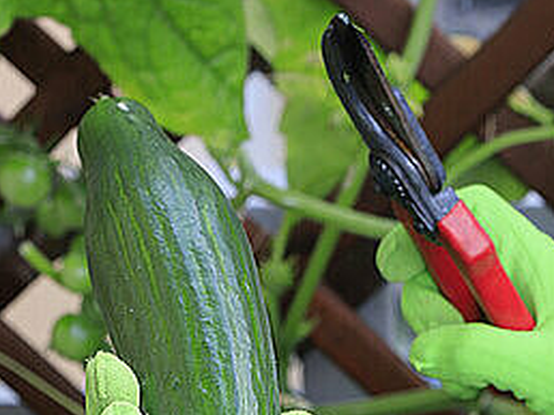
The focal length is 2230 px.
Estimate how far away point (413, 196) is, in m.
0.895
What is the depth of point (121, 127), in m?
0.876
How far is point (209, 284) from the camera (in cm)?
83.9
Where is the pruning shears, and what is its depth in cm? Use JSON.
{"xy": [419, 183], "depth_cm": 89.4}
